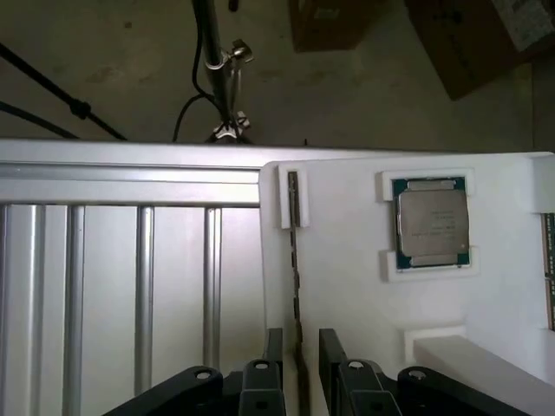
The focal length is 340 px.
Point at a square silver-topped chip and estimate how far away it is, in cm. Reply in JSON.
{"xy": [432, 220], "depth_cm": 19.6}
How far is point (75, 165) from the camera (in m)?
0.197
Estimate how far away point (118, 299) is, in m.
0.197
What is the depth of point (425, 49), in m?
1.133
